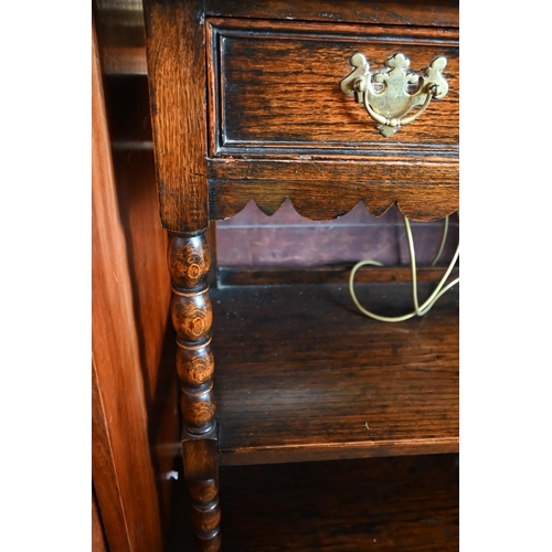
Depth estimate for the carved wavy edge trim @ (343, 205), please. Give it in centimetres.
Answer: The camera is 77.3 centimetres from the carved wavy edge trim @ (343, 205).
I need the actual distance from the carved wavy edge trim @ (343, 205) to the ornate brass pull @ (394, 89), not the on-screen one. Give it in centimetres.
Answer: It's about 11.6 centimetres.
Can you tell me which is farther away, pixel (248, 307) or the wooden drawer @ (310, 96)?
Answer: Pixel (248, 307) is deeper.
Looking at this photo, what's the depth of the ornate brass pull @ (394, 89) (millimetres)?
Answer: Approximately 726 millimetres.
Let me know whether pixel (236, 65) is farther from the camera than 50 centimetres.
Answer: Yes.
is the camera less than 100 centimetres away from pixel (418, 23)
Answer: Yes.
